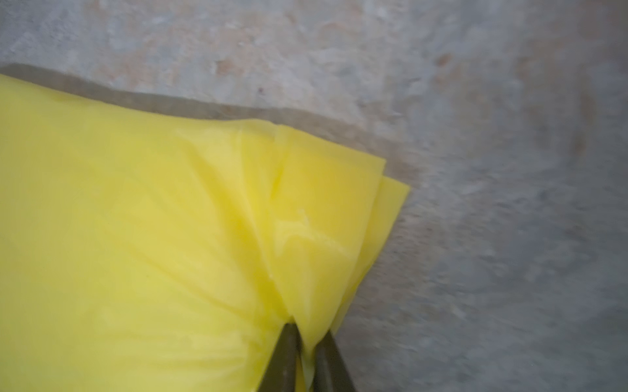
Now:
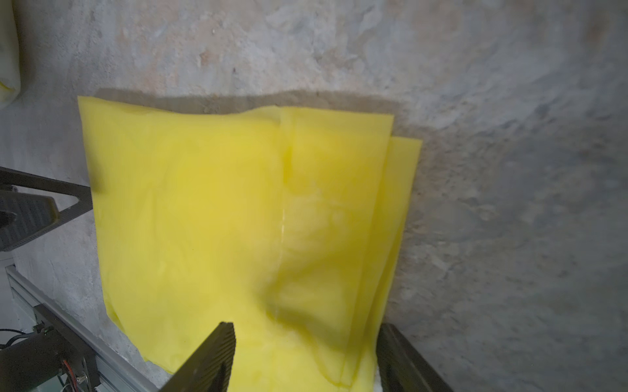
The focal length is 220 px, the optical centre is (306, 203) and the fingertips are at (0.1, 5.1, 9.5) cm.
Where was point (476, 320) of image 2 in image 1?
[485, 365]
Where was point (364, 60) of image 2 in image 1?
[407, 120]
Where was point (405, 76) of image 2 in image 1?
[442, 144]
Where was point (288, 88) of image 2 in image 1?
[325, 125]
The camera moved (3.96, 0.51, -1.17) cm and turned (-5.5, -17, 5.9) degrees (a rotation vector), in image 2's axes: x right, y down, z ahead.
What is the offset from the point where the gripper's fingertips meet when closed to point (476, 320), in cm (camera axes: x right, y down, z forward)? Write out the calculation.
In image 1: (485, 365)
Lens distortion: small
With the camera's turn undone = (485, 365) rotated by (5.5, 17, -5.9) degrees = (634, 360)
Parallax in x = 634 - 476 = 158 px
Pixels from centre = 634 - 306 = 328 px
Depth = (focal length * move right - pixels from centre * move ahead) / parallax = (220 * 3.96 - 328 * (-1.17)) / 158 = (871.2 - (-383.76)) / 158 = 1254.96 / 158 = 7.9 cm
Right of the camera: about 6.1 cm
Down from the camera: about 4.0 cm
Offset = (right, down, depth) - fingertips = (6.1, 4.0, 7.9) - (0.1, 5.1, 9.5) = (6.0, -1.1, -1.6) cm
Between the fingers? no
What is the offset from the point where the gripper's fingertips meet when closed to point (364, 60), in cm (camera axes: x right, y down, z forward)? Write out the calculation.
In image 1: (407, 120)
Lens distortion: small
With the camera's turn undone = (407, 120) rotated by (5.5, 17, -5.9) degrees = (496, 57)
Parallax in x = 496 - 364 = 132 px
Pixels from centre = 496 - 306 = 190 px
Depth = (focal length * move right - pixels from centre * move ahead) / parallax = (220 * 3.96 - 190 * (-1.17)) / 132 = (871.2 - (-222.3)) / 132 = 1093.5 / 132 = 8.3 cm
Right of the camera: about 2.2 cm
Down from the camera: about -5.0 cm
Offset = (right, down, depth) - fingertips = (2.2, -5.0, 8.3) - (0.1, 5.1, 9.5) = (2.1, -10.1, -1.2) cm
Between the fingers? no
